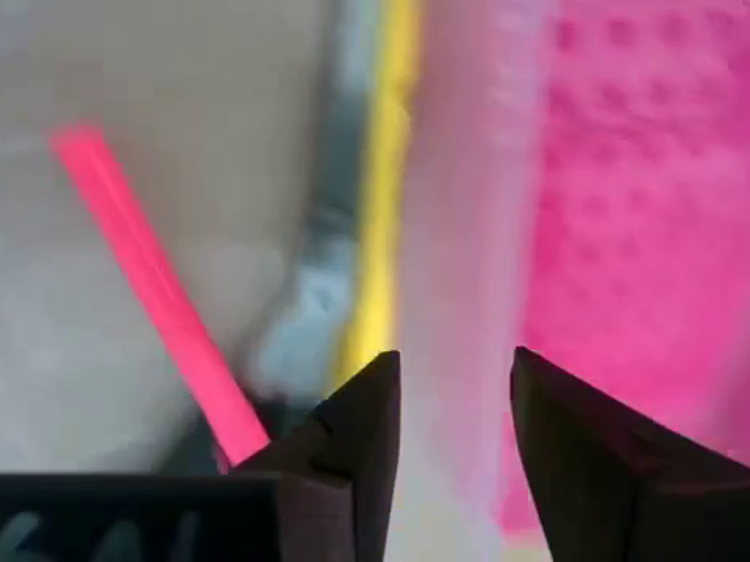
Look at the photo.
Before approaching the pink pen seen at (x=82, y=149), the arm must first move 0.075 m left and 0.046 m up.
